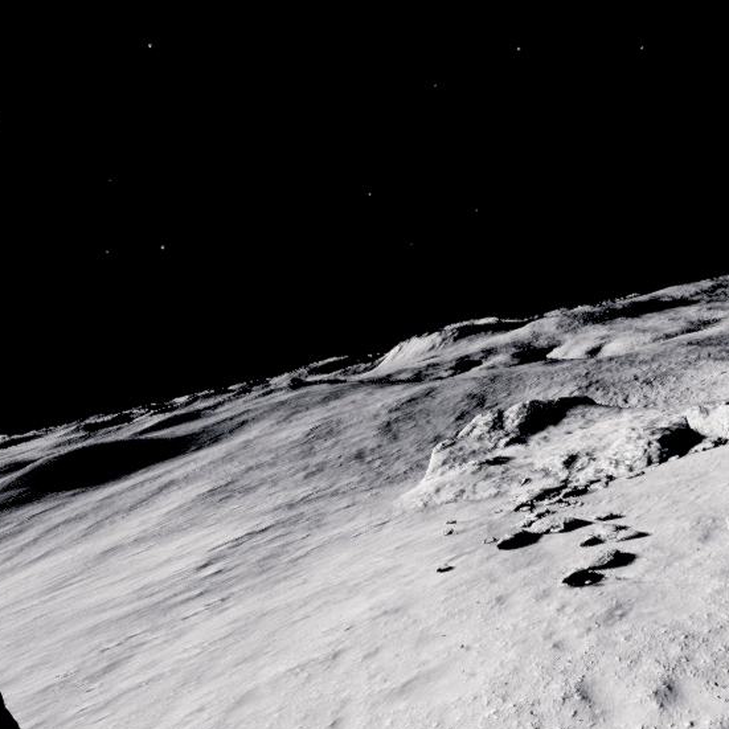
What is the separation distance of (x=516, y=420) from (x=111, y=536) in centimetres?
5313

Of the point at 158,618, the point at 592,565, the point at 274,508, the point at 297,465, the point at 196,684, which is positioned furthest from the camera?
the point at 297,465

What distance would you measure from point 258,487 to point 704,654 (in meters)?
57.4

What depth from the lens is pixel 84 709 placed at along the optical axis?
1129 cm

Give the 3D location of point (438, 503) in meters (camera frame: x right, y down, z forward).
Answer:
(5.21, 9.87, 28.70)

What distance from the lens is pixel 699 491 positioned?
1307 centimetres

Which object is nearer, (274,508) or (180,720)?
(180,720)

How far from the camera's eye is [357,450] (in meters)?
65.6

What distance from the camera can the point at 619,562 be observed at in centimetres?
969

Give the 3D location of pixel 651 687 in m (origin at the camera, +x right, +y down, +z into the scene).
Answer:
(3.96, 4.48, 5.41)

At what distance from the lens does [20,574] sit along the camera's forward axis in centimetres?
5218

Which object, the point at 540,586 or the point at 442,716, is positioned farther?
the point at 540,586

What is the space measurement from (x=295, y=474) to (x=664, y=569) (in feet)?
182

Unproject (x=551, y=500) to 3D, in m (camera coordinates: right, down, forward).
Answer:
(8.67, 6.45, 18.89)

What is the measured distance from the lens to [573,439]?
3318cm

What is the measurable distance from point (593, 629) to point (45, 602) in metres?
36.6

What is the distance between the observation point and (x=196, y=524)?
46.0m

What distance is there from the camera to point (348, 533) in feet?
85.0

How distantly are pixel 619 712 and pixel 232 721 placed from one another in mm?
7205

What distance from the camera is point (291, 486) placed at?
5364cm

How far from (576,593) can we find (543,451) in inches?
1049

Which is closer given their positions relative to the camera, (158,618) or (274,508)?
(158,618)

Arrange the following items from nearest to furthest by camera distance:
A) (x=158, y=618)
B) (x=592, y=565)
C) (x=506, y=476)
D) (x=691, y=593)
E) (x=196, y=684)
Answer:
(x=691, y=593) < (x=592, y=565) < (x=196, y=684) < (x=158, y=618) < (x=506, y=476)
